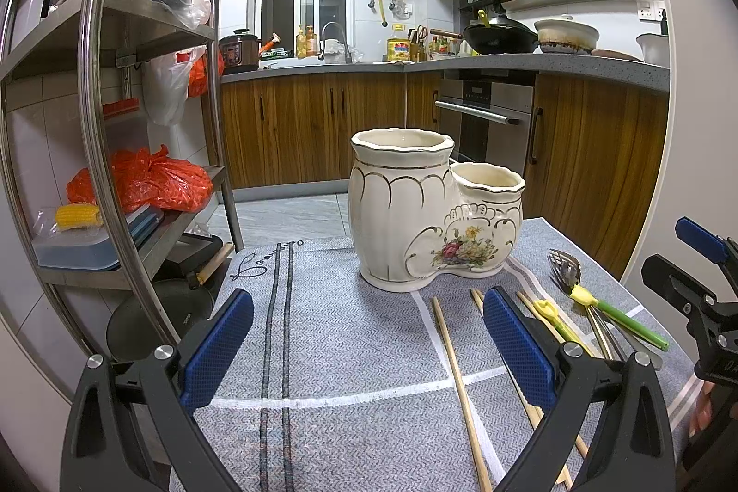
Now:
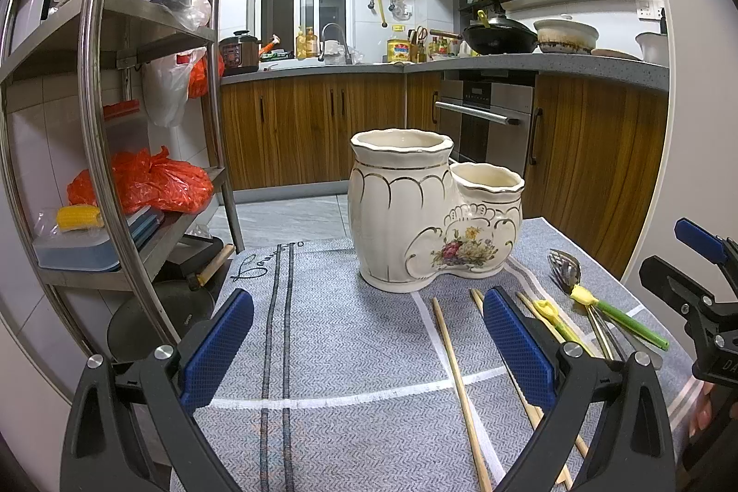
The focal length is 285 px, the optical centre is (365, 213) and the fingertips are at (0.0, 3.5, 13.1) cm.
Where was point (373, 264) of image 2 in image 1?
[373, 263]
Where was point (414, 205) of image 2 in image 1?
[415, 204]
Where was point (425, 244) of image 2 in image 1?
[426, 243]
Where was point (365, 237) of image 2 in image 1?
[365, 237]
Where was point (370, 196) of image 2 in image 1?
[370, 195]
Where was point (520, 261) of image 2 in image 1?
[520, 260]
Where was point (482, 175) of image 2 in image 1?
[483, 175]
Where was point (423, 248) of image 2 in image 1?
[423, 247]
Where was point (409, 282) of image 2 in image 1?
[409, 282]
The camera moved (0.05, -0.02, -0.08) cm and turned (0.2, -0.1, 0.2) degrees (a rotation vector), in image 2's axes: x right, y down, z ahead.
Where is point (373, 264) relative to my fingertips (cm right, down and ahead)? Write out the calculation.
Same point in image 1: (373, 263)
Lens distortion: small
Corrected for the turn = (373, 263) rotated by (-0.2, 0.1, -0.2) degrees = (374, 264)
Disparity in x = 374 − 373 = 1 px, too small to triangulate
Estimated depth ≈ 24.4 cm
Right of the camera = (x − centre x) × depth / focal length = (373 − 365) × 24.4 / 285 = 0.7 cm
Down from the camera = (y − centre y) × depth / focal length = (264 − 213) × 24.4 / 285 = 4.4 cm
From the fingertips = (right, down, depth) − fingertips = (0.7, 4.4, 24.4) − (0.0, 3.5, 13.1) = (0.7, 0.9, 11.3) cm
Between the fingers? no
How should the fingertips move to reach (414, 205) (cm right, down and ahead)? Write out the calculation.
Same point in image 1: (415, 204)
Lens distortion: small
Corrected for the turn = (415, 204) rotated by (-0.2, 0.1, -0.2) degrees = (415, 205)
Disparity in x = 415 − 414 = 1 px, too small to triangulate
Estimated depth ≈ 20.9 cm
Right of the camera = (x − centre x) × depth / focal length = (414 − 365) × 20.9 / 285 = 3.6 cm
Down from the camera = (y − centre y) × depth / focal length = (205 − 213) × 20.9 / 285 = -0.6 cm
From the fingertips = (right, down, depth) − fingertips = (3.6, -0.6, 20.9) − (0.0, 3.5, 13.1) = (3.6, -4.1, 7.8) cm
Between the fingers? no
